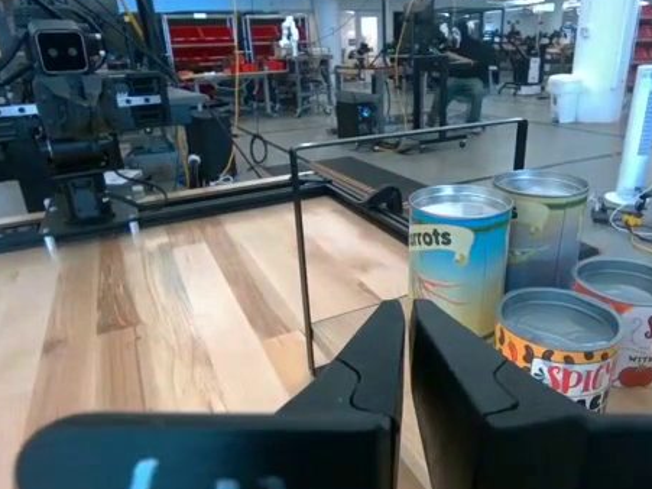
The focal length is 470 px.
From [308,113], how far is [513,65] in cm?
230.5

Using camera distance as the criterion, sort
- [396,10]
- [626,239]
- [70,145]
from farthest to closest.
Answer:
1. [396,10]
2. [626,239]
3. [70,145]

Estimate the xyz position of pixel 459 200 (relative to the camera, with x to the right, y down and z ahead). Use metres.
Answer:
(0.084, -0.028, 0.292)

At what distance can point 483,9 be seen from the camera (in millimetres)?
4771

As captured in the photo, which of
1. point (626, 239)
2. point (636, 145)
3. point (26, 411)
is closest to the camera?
point (26, 411)

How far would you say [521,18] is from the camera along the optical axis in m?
4.915

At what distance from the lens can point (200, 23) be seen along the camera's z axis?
180.94 inches

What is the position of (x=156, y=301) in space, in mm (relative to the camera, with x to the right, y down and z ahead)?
(-175, 60, 504)

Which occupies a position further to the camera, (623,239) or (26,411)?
(623,239)

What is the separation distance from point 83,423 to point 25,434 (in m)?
0.371

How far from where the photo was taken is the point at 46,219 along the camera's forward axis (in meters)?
0.703

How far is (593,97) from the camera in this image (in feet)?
15.233

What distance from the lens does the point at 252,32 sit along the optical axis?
479.5cm

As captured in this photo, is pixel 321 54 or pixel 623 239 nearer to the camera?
pixel 623 239

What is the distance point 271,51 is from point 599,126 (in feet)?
11.751

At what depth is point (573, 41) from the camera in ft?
16.100

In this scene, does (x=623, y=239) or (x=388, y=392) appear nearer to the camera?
(x=388, y=392)

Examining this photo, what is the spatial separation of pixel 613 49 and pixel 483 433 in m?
5.542

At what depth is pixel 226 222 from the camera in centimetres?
72.7

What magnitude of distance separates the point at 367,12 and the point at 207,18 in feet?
5.267

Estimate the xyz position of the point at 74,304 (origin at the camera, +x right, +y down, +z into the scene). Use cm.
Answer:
(-26.2, 6.3, 50.9)

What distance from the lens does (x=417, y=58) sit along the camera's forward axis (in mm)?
4749

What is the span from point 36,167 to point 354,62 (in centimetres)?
434.9
